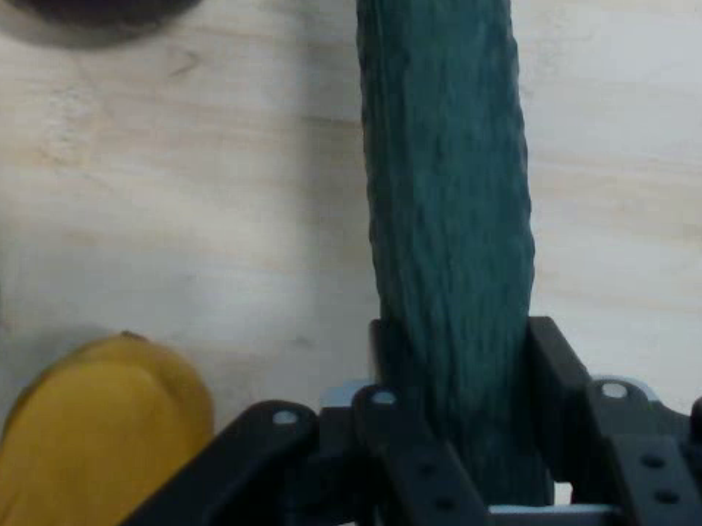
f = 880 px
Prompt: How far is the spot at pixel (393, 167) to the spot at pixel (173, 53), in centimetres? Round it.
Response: Around 10 centimetres

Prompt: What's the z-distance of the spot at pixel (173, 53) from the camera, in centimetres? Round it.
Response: Around 26 centimetres

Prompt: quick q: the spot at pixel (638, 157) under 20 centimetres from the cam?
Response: No

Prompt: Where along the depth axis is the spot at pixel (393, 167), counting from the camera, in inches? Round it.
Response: Around 7 inches

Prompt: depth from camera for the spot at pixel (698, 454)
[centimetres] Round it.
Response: Around 15 centimetres

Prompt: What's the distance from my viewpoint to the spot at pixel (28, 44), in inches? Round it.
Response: Around 10 inches

